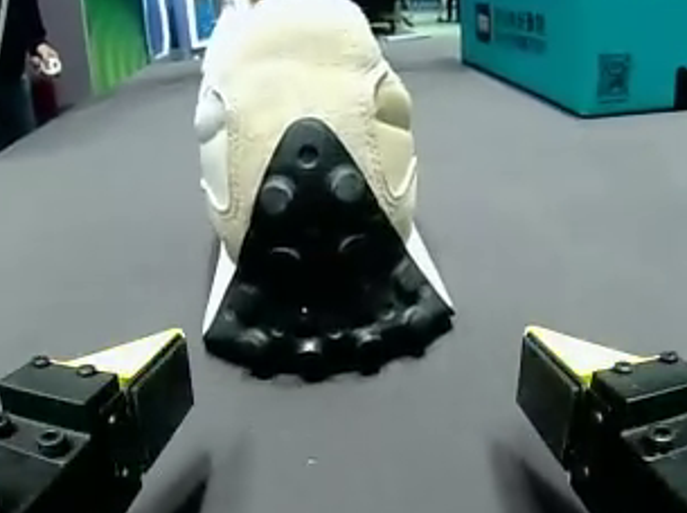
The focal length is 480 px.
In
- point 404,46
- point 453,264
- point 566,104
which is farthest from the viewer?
point 404,46

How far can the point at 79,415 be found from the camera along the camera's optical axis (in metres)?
0.07

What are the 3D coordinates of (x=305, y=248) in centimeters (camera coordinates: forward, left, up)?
(13.7, 1.1, 0.2)

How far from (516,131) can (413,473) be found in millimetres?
326

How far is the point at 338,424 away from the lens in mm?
145

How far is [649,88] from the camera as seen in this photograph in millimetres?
385

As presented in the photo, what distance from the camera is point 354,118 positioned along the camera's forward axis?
13.3 centimetres

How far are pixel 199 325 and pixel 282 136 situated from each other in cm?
9.8

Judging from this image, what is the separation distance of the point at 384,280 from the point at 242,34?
89 millimetres

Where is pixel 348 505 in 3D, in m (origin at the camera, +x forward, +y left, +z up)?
(0.118, -0.001, -0.069)

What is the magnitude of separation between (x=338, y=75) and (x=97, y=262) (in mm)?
177

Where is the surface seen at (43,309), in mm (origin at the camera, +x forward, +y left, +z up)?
(198, 143, -32)

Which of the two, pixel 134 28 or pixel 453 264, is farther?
pixel 134 28

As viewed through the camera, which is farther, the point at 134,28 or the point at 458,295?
the point at 134,28

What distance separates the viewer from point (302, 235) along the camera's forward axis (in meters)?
0.14

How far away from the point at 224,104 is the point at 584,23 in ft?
1.23

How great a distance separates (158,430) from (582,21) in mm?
441

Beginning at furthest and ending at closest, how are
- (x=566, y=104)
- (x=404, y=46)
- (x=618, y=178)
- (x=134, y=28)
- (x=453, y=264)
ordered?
(x=134, y=28)
(x=404, y=46)
(x=566, y=104)
(x=618, y=178)
(x=453, y=264)

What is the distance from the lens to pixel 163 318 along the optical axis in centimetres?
19.5

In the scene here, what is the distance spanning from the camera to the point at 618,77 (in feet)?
1.24

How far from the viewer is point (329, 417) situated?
0.15 metres

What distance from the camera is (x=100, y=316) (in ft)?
0.64

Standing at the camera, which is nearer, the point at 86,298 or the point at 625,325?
the point at 625,325
